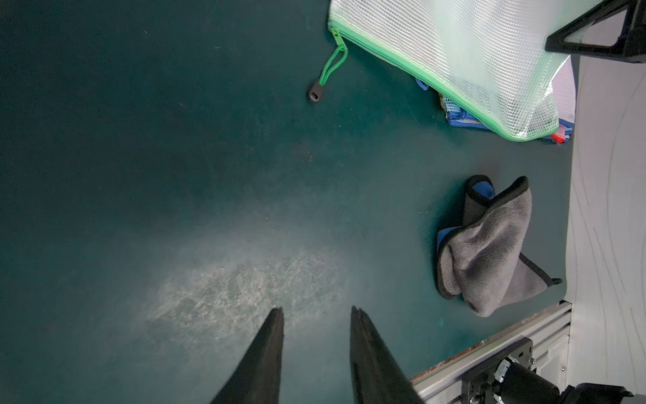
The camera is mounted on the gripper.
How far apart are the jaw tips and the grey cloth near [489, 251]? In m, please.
0.283 metres from the fingertips.
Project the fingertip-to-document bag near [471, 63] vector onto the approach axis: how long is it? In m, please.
Something like 0.238 metres.
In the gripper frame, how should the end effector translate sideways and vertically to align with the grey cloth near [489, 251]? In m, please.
The gripper should go 0.212 metres right and 0.096 metres down.
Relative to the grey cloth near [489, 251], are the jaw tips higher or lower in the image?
In the image, the jaw tips appear lower than the grey cloth near [489, 251].
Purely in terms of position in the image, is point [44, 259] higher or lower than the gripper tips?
In the image, point [44, 259] appears higher than the gripper tips.
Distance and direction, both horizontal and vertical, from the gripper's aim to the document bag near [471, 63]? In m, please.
About 0.176 metres right and 0.101 metres up.
